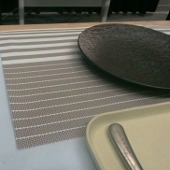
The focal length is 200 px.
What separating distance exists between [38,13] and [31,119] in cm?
211.2

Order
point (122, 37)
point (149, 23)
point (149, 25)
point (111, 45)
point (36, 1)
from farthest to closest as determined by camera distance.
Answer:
point (36, 1) > point (149, 23) > point (149, 25) > point (122, 37) > point (111, 45)

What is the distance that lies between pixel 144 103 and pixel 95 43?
143 mm

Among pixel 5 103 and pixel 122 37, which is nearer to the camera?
pixel 5 103

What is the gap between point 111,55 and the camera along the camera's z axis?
0.347m

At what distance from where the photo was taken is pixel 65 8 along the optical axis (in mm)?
2193

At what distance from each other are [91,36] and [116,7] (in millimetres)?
2249

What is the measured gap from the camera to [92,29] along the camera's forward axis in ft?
1.282

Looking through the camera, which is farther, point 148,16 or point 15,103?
point 148,16

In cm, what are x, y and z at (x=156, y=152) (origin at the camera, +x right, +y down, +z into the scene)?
(7.1, 6.8, 21.3)

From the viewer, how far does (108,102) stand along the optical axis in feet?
0.870

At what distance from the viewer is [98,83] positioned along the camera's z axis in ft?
0.962

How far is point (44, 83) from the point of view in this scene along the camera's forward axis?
0.273 meters

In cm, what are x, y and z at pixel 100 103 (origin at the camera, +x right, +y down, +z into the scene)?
(1.9, 2.3, 26.1)

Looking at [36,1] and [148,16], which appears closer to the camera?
[36,1]

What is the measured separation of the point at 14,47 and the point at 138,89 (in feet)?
0.698

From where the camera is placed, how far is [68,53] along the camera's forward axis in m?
0.348

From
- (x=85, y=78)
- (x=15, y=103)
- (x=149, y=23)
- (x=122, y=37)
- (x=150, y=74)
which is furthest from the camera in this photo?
(x=149, y=23)

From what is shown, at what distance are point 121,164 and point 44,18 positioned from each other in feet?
6.758

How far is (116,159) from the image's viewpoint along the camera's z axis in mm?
197

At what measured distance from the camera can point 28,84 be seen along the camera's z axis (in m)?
0.266

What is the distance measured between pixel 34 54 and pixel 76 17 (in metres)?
1.991

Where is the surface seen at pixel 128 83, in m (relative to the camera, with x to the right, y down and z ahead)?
(0.062, -0.002, 0.305)
